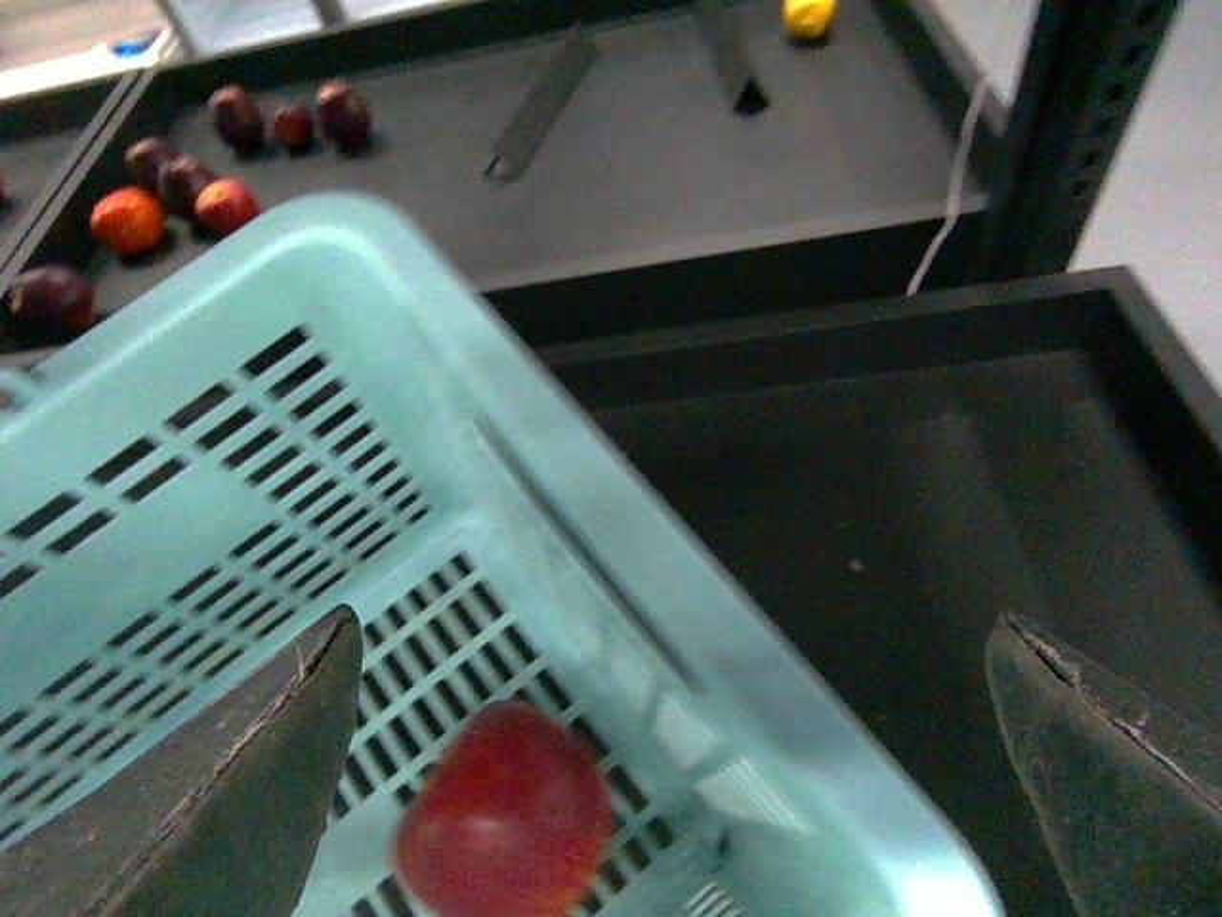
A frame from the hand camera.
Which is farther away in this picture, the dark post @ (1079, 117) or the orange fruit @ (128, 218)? The orange fruit.
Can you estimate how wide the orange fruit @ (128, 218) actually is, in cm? 9.1 cm.
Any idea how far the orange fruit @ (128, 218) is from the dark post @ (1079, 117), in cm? 108.5 cm.
